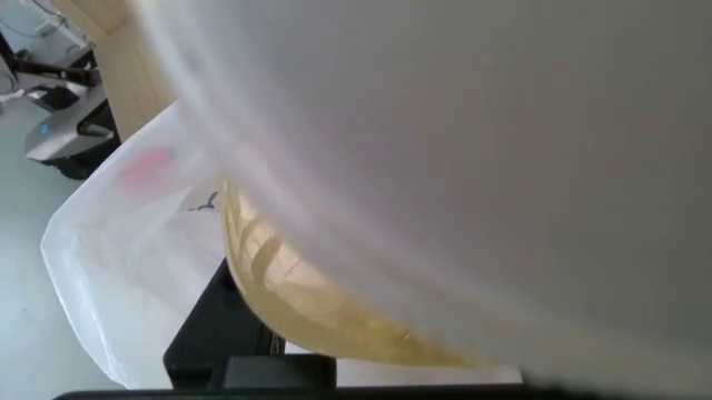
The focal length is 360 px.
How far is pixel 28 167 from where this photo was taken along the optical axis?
1453 mm

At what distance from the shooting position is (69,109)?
4.060 feet

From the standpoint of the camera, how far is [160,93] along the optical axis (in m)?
0.37

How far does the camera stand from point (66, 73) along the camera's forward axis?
4.106 ft

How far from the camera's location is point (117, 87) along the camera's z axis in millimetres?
405

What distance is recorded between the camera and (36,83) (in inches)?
47.39

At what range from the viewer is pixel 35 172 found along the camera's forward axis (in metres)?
1.43
